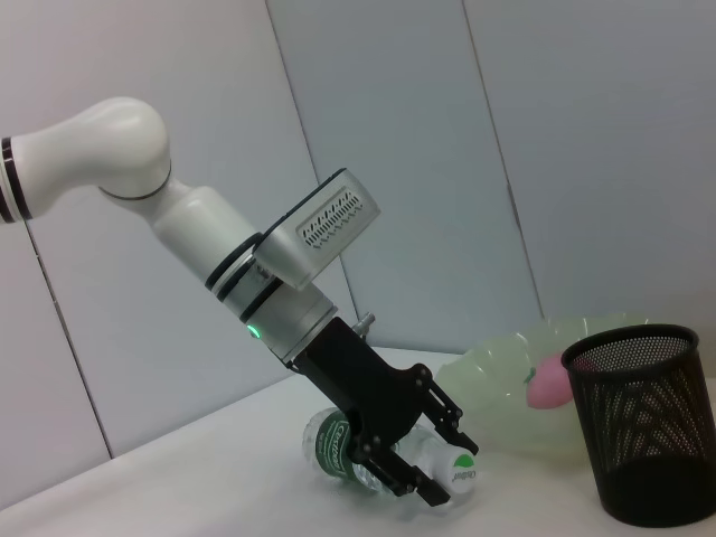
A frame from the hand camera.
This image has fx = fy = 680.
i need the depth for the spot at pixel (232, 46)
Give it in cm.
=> 99.0
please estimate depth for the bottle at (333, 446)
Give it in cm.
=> 57.3
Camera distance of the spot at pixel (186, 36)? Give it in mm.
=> 956
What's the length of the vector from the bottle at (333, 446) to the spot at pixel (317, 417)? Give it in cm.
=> 5.9
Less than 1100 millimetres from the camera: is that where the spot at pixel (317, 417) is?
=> Yes
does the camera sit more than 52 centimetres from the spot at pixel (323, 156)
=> Yes
